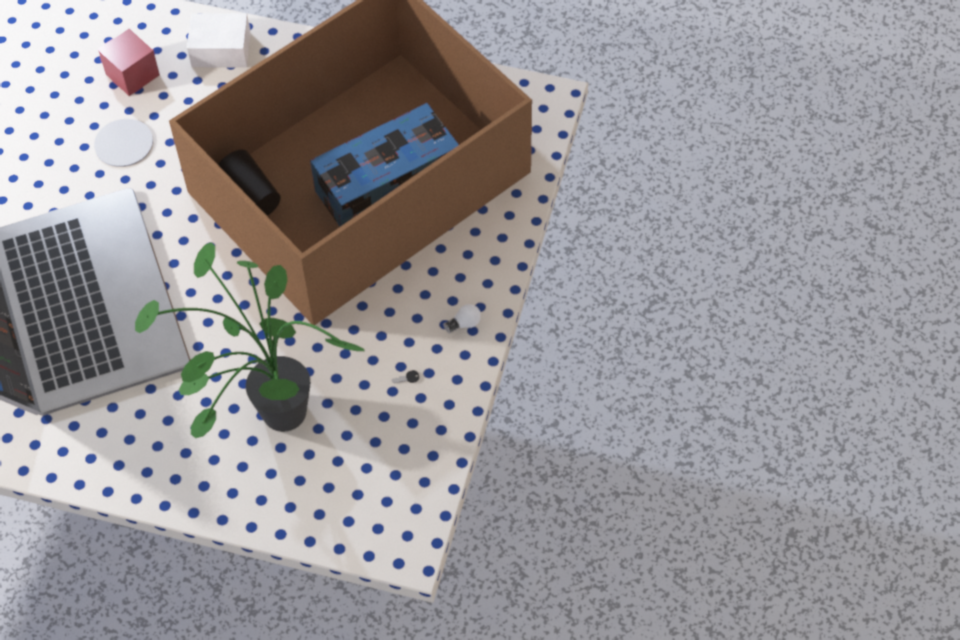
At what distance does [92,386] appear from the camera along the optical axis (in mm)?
2439

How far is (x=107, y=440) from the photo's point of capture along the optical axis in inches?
94.86

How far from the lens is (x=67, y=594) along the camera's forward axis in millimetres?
2988

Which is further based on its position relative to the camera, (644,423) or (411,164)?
(644,423)

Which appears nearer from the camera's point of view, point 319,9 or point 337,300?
point 337,300

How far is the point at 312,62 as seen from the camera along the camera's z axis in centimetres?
259.8

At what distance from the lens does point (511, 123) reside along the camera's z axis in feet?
8.161

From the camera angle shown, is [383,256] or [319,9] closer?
[383,256]

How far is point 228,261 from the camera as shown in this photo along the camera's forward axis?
2.555 meters

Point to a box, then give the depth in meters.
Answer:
(379, 162), 2.542 meters

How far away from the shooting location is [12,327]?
2477mm

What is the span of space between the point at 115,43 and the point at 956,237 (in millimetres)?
1581

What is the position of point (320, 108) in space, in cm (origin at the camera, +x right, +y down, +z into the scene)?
(-23.8, -31.5, 269.0)

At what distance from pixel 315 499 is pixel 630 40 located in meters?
1.543

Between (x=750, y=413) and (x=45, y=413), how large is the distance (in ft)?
4.192

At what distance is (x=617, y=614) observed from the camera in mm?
2956

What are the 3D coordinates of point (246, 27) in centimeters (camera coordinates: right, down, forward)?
(-35.3, -44.2, 272.8)

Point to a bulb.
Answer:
[464,318]

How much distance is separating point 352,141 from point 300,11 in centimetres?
114.7
